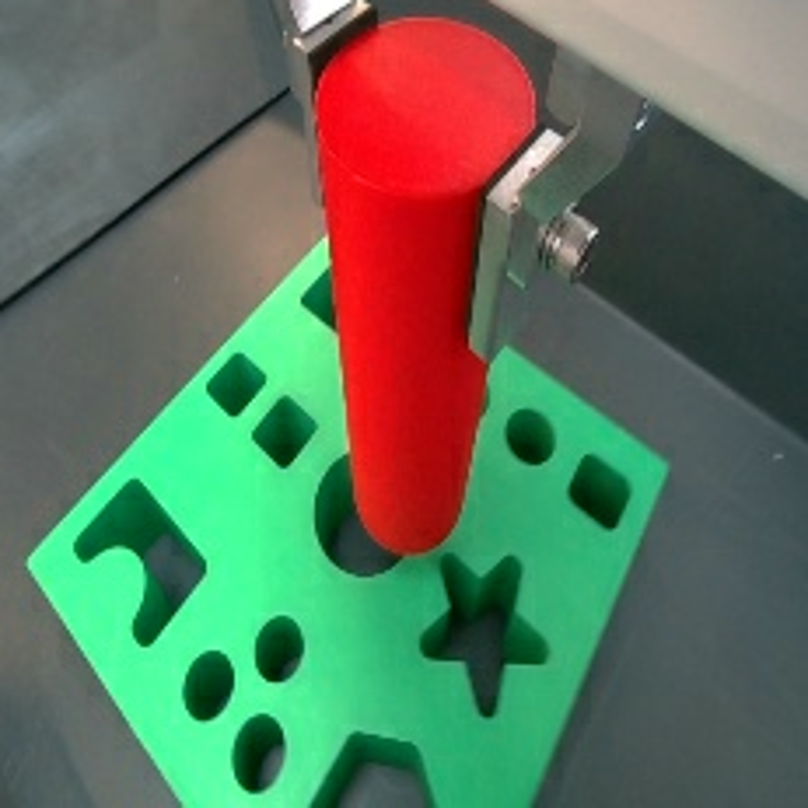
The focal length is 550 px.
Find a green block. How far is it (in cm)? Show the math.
Location: (197, 627)
Endpoints: (147, 428), (558, 731)
Apparent size = √((558 − 147)² + (731 − 428)²) = 511 px
Real size ≈ 22.9 cm
Distance = focal length × real size ÷ apparent size = 550 × 22.9 ÷ 511 = 24.6 cm
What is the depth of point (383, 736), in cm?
22.3
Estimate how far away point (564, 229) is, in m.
0.109
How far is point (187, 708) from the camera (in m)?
0.230
